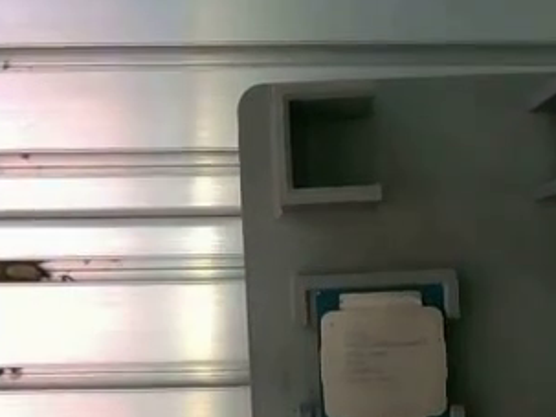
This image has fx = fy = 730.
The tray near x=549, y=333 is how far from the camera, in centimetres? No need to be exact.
Estimated at 26 centimetres.
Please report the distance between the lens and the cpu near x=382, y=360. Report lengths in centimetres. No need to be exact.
25 centimetres, roughly.
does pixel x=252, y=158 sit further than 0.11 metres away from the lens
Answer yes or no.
yes
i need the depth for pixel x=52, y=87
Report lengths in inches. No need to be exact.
I'd say 11 inches.
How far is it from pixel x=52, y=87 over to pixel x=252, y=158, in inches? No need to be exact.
Roughly 3 inches in a straight line.
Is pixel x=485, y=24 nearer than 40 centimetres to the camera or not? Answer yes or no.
yes
